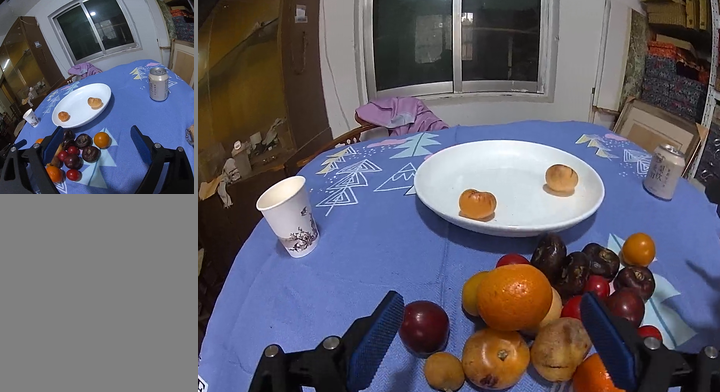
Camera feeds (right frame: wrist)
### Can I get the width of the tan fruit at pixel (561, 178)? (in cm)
around 4.6 centimeters

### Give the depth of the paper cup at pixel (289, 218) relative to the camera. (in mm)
around 195 millimeters

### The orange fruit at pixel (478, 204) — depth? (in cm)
around 25.3 centimeters

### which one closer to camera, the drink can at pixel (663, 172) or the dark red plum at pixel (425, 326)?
the dark red plum

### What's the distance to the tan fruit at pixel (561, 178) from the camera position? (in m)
around 0.303 meters

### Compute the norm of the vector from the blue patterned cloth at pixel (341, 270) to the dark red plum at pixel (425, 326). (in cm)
around 14.1 centimeters

